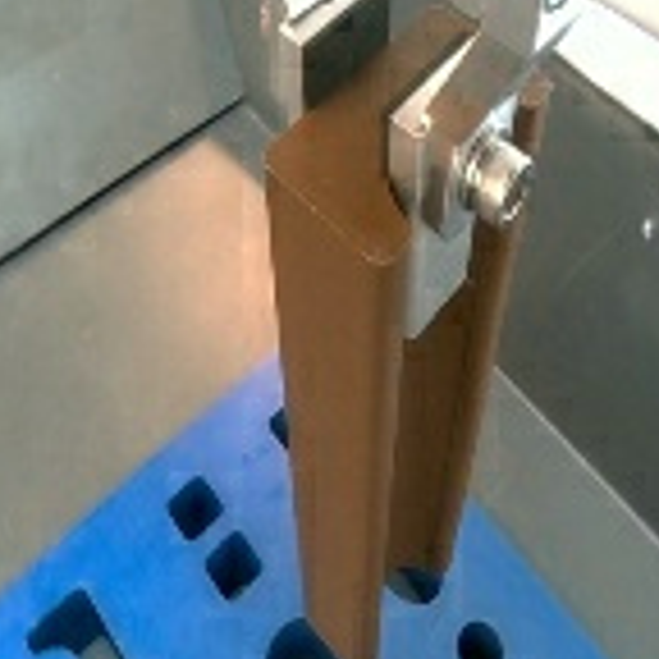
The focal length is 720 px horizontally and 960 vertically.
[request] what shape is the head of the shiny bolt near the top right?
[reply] It's round, like a short cylinder.
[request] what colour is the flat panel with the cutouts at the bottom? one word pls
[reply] Blue
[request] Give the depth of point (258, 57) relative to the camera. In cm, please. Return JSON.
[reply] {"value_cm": 57.3}
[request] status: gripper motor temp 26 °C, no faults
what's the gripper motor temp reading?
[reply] 26 °C
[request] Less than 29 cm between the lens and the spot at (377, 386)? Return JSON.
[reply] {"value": true}
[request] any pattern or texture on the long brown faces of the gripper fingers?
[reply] No pattern, they look plain and smooth.
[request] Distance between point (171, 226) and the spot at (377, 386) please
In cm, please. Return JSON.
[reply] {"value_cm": 42.6}
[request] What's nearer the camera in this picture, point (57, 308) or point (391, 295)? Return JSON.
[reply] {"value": "point (391, 295)"}
